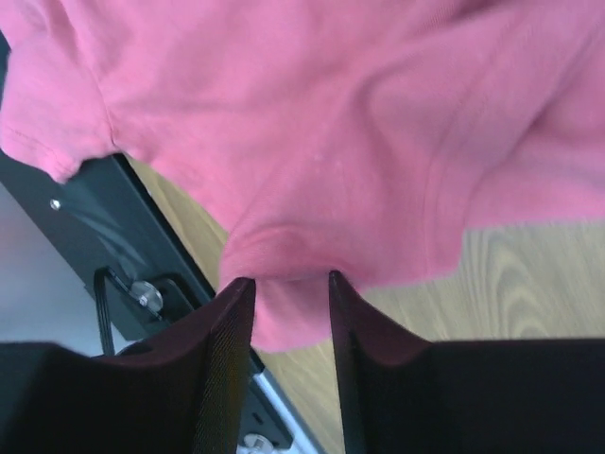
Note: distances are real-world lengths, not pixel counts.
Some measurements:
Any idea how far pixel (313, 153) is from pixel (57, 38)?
14.8 cm.
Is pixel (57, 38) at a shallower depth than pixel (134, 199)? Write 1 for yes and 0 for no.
1
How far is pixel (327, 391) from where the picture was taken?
28.8 cm.
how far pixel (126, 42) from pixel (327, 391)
26.7 cm.
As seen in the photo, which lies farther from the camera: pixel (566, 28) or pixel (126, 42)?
Pixel (126, 42).
